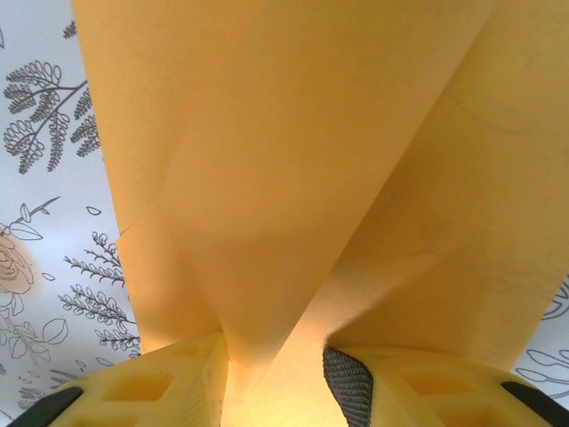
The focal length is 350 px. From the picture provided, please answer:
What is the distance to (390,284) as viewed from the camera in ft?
0.241

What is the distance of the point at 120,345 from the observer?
4.49 inches

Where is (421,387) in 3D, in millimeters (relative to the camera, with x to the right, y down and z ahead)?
(27, 35, 69)

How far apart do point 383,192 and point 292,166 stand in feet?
0.058

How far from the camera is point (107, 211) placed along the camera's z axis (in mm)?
87

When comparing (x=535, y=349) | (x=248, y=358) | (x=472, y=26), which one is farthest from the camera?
(x=248, y=358)

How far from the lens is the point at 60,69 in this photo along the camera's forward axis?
2.83 inches

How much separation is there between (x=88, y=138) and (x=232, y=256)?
42 millimetres

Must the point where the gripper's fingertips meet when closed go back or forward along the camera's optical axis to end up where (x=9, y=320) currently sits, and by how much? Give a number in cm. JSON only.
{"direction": "forward", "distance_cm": 3.4}

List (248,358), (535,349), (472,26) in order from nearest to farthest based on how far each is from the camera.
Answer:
1. (472,26)
2. (535,349)
3. (248,358)

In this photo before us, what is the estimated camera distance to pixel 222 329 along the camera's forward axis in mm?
90

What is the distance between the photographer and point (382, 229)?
0.068m

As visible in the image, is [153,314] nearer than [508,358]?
No

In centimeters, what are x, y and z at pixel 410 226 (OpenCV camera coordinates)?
(2.4, 0.3, 6.6)

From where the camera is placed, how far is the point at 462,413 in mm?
58

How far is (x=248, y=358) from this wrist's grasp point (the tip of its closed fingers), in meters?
0.012

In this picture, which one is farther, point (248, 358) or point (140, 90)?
point (248, 358)

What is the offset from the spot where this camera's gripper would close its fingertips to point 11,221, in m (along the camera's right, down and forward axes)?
(-0.082, -0.033, 0.007)

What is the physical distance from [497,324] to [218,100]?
0.233 ft

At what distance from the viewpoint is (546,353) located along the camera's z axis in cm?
7.0

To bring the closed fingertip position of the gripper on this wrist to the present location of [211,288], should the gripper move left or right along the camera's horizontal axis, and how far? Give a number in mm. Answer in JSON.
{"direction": "left", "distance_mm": 19}

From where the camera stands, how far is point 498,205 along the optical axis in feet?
0.197

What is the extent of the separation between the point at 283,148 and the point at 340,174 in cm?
1.2

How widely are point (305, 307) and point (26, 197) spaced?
3.18 inches

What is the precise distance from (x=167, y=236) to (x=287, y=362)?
0.150 feet

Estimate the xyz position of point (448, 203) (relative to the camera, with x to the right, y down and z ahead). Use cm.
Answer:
(2.9, -0.2, 6.2)

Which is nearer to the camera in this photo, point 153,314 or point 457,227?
point 457,227
